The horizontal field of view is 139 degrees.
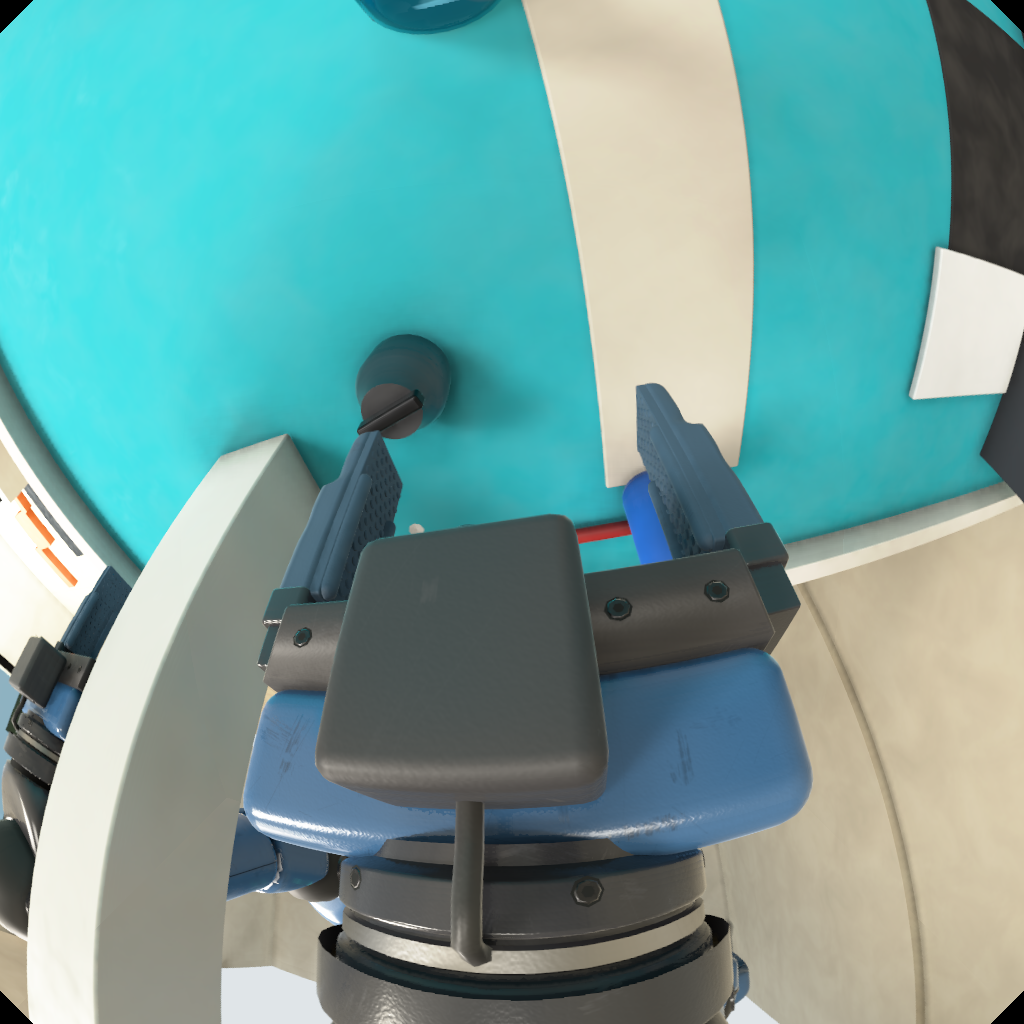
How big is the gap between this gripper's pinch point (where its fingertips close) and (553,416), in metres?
0.109

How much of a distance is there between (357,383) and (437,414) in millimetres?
47

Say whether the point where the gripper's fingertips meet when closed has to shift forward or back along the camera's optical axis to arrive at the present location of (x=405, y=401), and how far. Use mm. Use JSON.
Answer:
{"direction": "forward", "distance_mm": 33}

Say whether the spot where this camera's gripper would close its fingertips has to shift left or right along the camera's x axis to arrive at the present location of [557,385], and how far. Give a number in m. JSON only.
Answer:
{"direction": "right", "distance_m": 0.028}

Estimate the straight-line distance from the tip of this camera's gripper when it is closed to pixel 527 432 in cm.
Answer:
11.1

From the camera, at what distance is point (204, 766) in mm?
129

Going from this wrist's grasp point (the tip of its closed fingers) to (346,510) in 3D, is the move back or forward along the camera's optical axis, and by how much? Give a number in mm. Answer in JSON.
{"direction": "back", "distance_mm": 36}

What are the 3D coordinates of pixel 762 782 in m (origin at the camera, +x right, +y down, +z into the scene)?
(0.034, 0.036, 0.042)

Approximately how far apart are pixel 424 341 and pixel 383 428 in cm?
5.8

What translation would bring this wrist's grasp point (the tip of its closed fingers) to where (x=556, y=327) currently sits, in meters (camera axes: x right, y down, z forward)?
(0.025, -0.074, 0.062)

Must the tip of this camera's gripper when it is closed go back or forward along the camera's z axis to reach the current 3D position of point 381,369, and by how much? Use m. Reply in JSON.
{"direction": "forward", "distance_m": 0.041}

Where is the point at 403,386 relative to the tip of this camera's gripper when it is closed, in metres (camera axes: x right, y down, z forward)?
(-0.051, -0.032, 0.035)

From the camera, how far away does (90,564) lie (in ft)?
5.924

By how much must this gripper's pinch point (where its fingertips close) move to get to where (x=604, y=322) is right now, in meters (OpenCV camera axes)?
(0.052, -0.077, 0.058)

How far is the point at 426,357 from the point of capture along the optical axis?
0.205m

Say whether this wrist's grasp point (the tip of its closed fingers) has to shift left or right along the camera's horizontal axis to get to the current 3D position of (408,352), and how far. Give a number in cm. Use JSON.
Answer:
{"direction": "left", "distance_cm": 5.2}

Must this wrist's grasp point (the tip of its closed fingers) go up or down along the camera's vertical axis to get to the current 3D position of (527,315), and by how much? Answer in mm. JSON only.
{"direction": "up", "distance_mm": 79}

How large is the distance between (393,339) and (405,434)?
5.6 cm

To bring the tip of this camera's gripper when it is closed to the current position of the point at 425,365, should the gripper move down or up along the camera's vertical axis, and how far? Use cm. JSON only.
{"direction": "up", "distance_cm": 4.6}

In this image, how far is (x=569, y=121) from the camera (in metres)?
0.140
